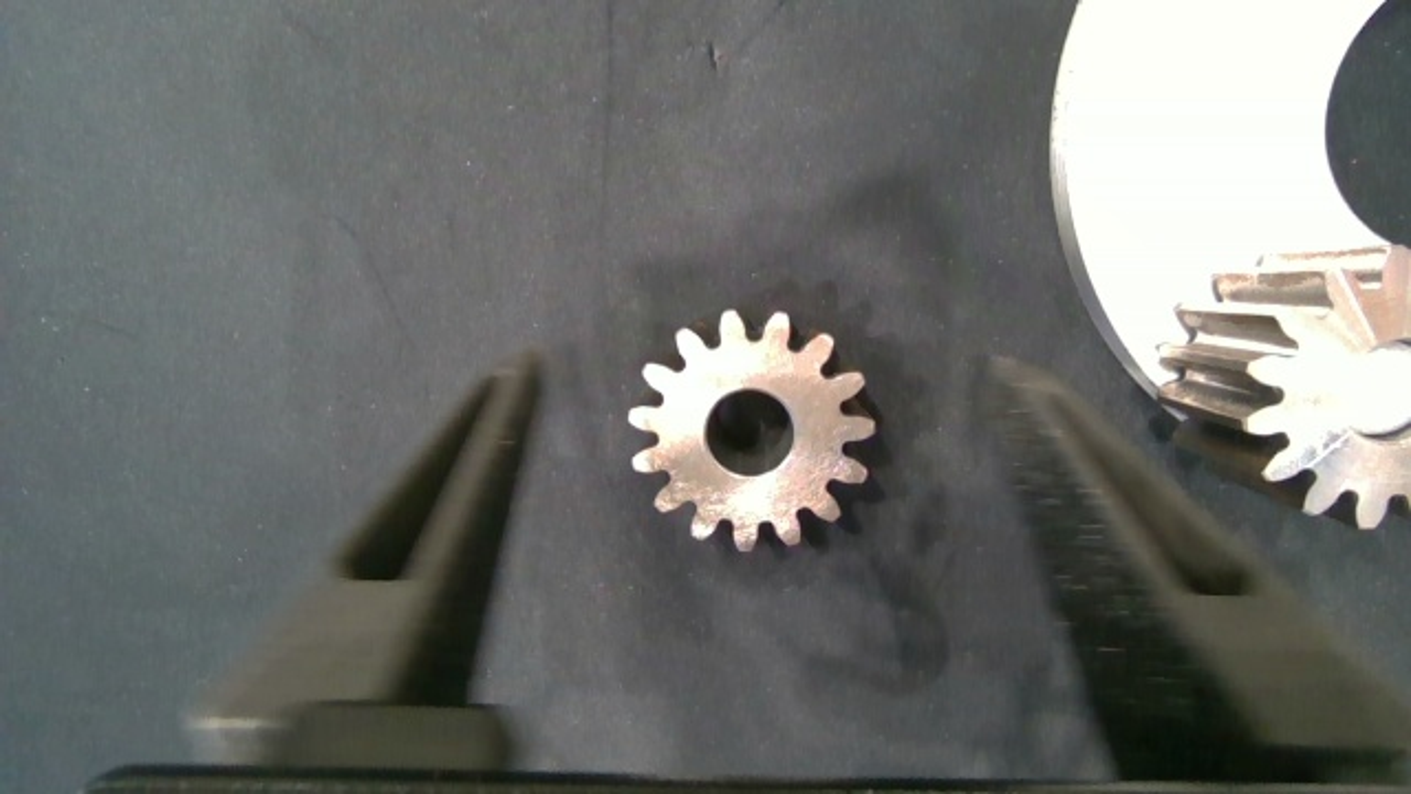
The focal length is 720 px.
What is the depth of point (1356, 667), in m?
0.068
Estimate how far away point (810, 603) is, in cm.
15.3
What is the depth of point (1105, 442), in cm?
9.8
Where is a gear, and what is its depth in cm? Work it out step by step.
Location: (752, 376)
Edge pixels: (657, 438), (868, 418)
Apparent size = √((868 − 657)² + (438 − 418)²) = 212 px
Real size ≈ 3.7 cm
Distance = focal length × real size / apparent size = 720 × 3.7 / 212 = 12.6 cm
